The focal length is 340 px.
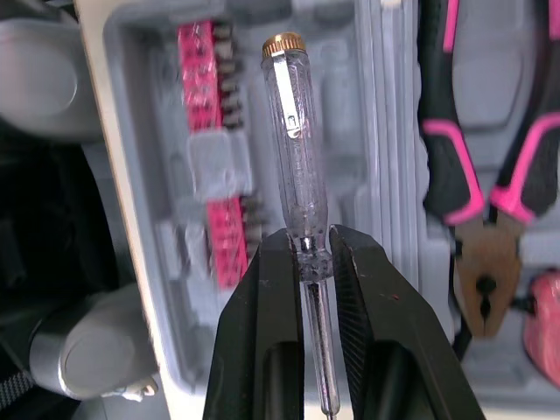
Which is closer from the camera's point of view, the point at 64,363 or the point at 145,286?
the point at 145,286

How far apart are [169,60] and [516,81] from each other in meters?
0.152

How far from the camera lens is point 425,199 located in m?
0.148

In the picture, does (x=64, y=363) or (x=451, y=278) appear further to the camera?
(x=64, y=363)

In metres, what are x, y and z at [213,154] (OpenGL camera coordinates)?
(-0.032, 0.025, -0.159)

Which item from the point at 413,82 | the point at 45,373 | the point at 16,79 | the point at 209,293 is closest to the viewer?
the point at 413,82

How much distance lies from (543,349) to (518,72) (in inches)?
4.62

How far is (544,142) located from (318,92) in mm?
92

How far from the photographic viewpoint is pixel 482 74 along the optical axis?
13.7 cm

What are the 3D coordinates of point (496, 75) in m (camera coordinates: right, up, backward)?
(0.086, 0.053, -0.136)

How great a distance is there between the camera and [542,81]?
0.132 metres

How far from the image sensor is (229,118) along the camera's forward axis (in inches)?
6.20

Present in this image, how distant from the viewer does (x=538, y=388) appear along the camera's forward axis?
0.155 metres

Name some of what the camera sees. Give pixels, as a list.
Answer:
- clear tester screwdriver (297, 166)

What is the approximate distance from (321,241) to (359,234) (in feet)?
0.036

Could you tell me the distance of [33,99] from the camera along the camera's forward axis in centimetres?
26.2

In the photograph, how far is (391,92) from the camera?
0.138 meters

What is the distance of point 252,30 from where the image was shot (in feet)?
0.499
